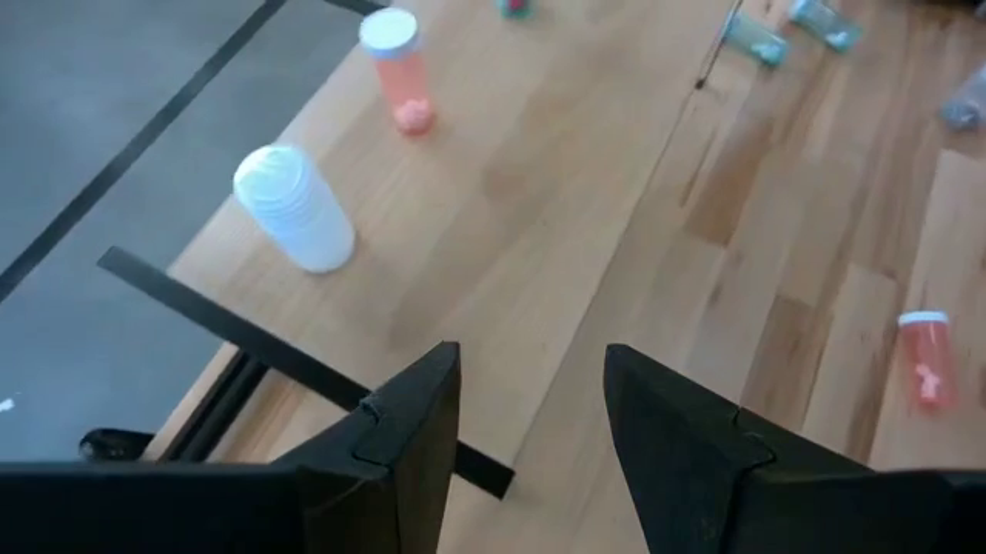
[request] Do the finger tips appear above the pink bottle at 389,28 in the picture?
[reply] No
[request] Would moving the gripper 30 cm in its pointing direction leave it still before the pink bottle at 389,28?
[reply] No
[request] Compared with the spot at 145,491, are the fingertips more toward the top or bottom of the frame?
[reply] Top
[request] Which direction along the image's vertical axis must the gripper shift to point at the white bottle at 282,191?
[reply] Up
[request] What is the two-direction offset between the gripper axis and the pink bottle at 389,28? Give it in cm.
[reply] Left: 5.9 cm; up: 8.6 cm
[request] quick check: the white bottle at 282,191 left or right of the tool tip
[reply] Left
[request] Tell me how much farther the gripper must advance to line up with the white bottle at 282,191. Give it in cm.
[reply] 10.1 cm
